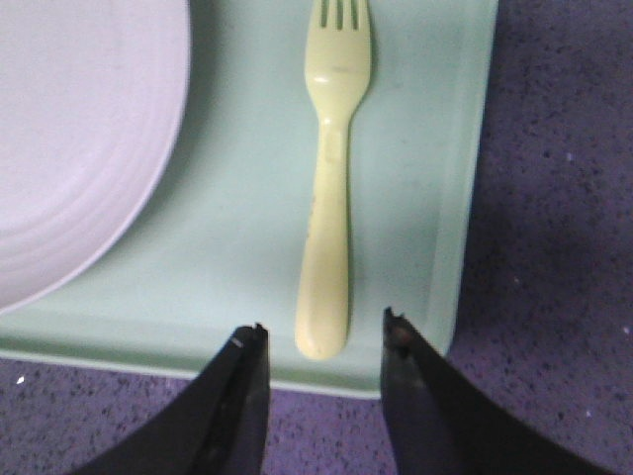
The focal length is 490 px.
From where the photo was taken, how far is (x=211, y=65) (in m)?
0.204

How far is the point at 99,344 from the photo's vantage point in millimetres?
215

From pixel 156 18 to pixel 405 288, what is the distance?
0.494ft

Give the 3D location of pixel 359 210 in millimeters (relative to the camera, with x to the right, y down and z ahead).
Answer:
(20, -7, 206)

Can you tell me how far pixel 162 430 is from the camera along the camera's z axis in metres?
0.072

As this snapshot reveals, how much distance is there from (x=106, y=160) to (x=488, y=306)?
0.568 ft

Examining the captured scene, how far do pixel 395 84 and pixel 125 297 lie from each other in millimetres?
147

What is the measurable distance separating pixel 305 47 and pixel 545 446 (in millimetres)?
173

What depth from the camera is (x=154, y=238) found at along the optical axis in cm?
21.2

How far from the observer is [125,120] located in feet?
0.676

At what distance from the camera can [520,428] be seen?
7.1cm

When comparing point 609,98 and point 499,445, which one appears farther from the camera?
point 609,98

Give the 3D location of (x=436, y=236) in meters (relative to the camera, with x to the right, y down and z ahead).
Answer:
(0.052, 0.004, 0.204)

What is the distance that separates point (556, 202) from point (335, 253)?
0.306 feet

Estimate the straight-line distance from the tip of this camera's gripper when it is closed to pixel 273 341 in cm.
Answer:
10.0

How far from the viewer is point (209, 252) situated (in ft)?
0.693

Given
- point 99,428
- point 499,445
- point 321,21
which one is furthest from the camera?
point 99,428

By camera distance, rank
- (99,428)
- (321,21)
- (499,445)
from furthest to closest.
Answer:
(99,428)
(321,21)
(499,445)

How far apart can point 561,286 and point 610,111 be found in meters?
0.074

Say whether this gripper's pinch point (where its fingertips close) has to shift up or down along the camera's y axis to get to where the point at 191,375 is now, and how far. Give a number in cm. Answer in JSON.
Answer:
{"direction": "down", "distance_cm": 3.2}

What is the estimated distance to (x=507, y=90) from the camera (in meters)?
0.199

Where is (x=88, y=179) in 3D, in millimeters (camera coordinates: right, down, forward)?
(-96, -20, 209)

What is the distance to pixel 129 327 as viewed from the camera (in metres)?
0.215

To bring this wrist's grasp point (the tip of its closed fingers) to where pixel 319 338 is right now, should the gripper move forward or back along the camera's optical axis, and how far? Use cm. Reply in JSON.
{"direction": "forward", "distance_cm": 8.9}

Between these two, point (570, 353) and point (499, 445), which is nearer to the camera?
point (499, 445)

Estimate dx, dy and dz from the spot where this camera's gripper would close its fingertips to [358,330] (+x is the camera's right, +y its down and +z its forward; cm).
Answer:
(1.7, 1.3, 9.4)
